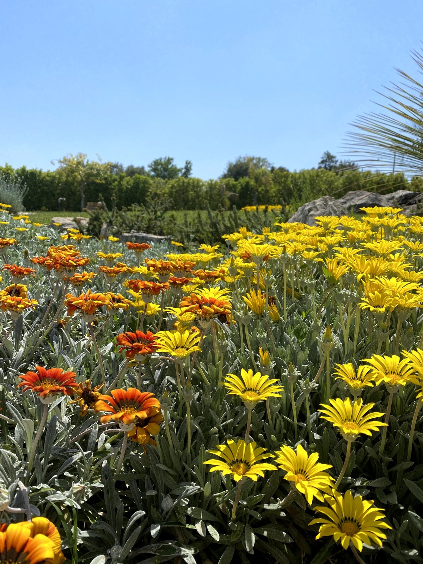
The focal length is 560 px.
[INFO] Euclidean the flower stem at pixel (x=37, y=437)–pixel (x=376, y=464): 40.4 cm
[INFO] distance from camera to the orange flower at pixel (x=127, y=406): 61.8 cm
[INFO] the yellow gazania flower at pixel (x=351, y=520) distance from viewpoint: 60.3 cm
